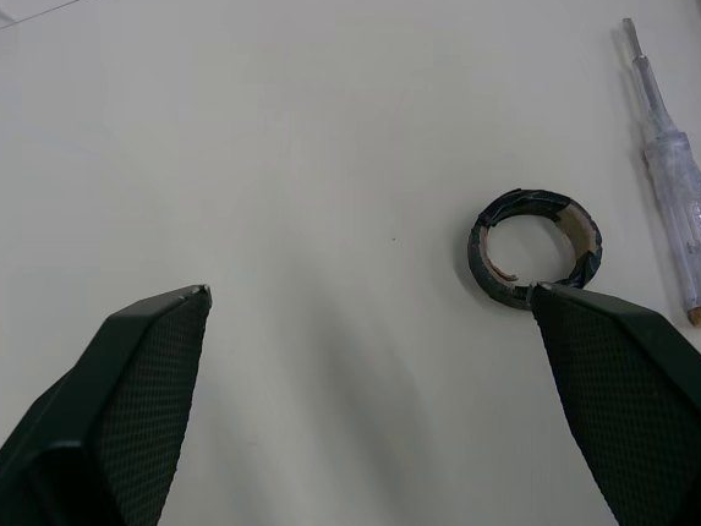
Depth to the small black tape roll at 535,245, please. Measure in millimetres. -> 176
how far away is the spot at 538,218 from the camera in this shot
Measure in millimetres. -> 179
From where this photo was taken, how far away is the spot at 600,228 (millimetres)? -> 176
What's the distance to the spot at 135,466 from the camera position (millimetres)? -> 64
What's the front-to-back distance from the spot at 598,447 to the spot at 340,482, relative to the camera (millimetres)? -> 74
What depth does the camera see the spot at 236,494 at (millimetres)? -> 154
